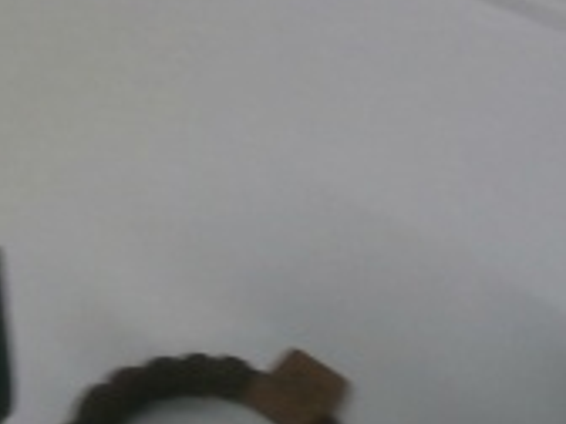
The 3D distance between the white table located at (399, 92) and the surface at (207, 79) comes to 5 cm.
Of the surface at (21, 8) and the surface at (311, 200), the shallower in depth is the surface at (311, 200).
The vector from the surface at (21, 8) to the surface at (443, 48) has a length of 13 cm.
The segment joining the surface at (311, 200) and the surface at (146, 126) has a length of 5 cm.
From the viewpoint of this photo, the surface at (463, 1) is 22 cm away.
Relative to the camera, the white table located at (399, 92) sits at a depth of 20 cm.
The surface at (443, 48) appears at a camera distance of 21 cm.
